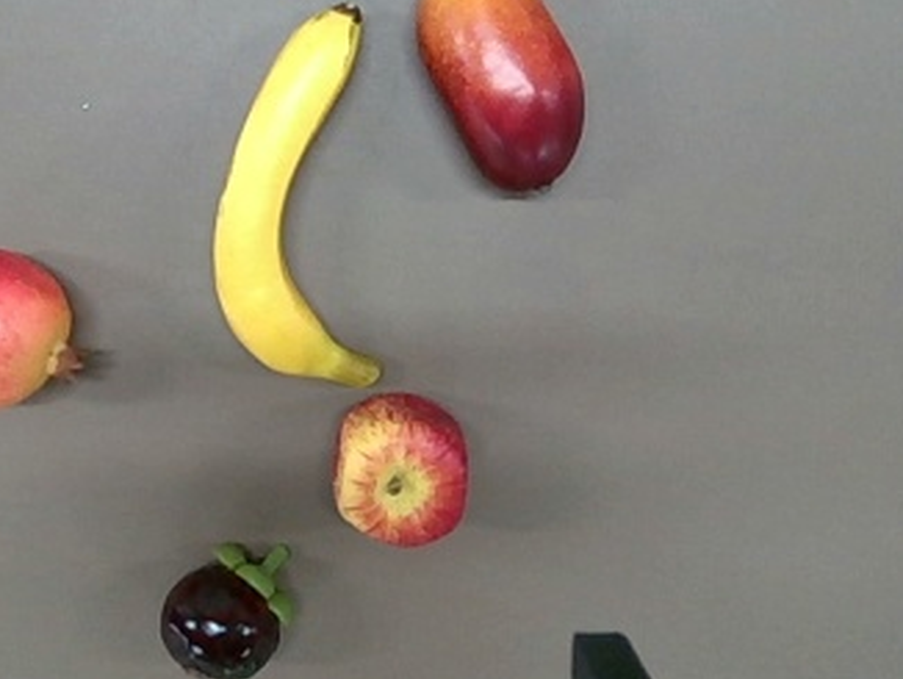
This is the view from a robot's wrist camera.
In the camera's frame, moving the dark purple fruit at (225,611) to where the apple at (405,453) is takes 8.7 centimeters to the right, 8.4 centimeters up and 2.9 centimeters back.
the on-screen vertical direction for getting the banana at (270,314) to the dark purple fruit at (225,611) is down
